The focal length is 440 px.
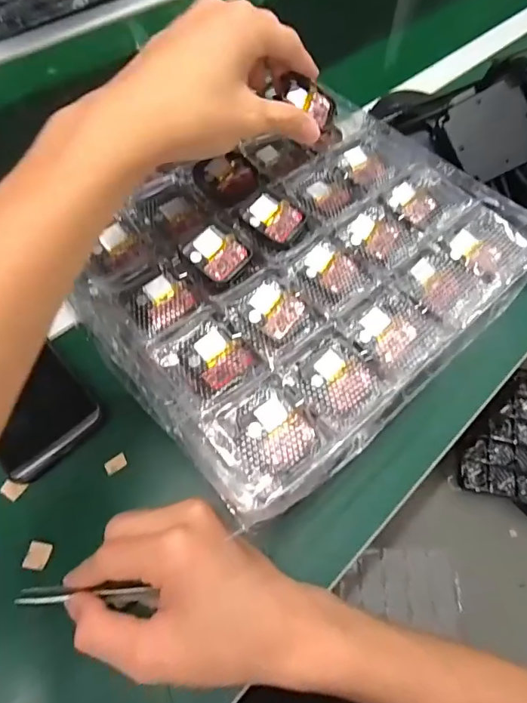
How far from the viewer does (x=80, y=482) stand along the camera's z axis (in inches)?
13.81

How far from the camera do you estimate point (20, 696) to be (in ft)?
1.46

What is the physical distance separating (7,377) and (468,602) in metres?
1.03

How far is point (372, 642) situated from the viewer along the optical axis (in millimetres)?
290

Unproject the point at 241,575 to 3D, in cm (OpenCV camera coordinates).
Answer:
(-1.1, 12.1, 26.2)

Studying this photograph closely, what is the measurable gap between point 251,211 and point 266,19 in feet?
0.38

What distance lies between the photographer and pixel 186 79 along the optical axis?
21.3 centimetres

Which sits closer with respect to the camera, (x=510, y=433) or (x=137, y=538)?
(x=137, y=538)

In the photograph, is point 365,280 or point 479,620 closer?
point 365,280

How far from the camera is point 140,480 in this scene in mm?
356

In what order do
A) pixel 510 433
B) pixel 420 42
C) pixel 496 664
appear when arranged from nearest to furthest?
pixel 496 664
pixel 510 433
pixel 420 42

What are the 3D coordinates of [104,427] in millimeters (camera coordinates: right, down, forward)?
(-124, 55, 365)

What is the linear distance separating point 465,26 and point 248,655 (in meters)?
1.38

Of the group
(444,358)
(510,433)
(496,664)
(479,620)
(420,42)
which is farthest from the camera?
(420,42)

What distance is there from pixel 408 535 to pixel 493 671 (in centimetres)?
70.2

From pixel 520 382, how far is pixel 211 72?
115.6 cm

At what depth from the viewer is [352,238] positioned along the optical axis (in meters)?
0.31

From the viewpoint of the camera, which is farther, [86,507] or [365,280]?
[86,507]

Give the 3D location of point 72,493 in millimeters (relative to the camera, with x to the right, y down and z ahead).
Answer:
(-140, 100, 347)

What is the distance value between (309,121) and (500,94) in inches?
8.76

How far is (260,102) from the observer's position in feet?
0.83

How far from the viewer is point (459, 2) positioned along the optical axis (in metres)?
1.00

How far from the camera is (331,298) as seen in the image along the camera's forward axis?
294 mm
